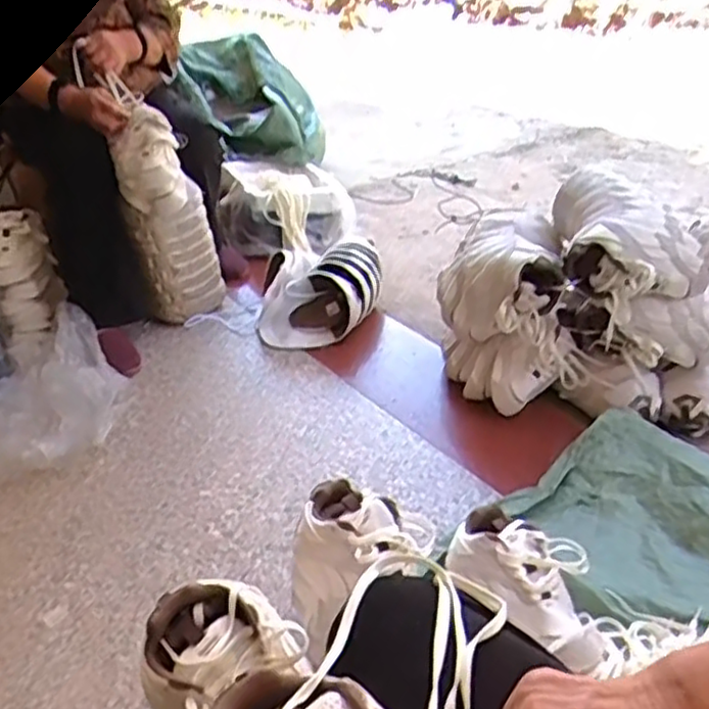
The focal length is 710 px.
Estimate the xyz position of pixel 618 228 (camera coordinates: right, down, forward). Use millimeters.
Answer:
(451, -215, 1211)

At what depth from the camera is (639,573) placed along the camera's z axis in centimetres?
101.4

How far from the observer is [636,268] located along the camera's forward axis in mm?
1176

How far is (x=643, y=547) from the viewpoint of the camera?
1045mm

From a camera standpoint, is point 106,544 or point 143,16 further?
point 143,16

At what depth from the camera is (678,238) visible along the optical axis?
1196 mm

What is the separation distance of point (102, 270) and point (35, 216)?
203mm

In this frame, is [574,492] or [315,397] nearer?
[574,492]

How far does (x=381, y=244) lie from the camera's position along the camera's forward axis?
7.424 ft

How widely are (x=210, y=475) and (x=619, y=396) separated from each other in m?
0.750

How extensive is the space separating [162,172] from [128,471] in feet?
1.980

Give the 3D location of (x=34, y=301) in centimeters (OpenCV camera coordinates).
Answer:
(-72.1, -11.8, 159.8)

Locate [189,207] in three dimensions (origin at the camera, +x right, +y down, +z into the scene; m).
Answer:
(-0.360, -0.320, 1.550)

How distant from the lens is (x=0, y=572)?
107.8 centimetres

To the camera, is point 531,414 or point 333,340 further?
point 333,340

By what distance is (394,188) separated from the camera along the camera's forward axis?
8.920 feet

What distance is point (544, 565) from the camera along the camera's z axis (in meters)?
0.882

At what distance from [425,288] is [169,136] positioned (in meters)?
0.726

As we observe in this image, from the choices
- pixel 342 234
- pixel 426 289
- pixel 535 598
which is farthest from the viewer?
pixel 342 234

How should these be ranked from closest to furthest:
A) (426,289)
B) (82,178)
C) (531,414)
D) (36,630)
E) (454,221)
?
(36,630), (531,414), (82,178), (426,289), (454,221)

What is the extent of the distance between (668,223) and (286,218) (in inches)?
40.11

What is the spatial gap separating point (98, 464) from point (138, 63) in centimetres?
96.8

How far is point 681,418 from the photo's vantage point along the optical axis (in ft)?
4.280
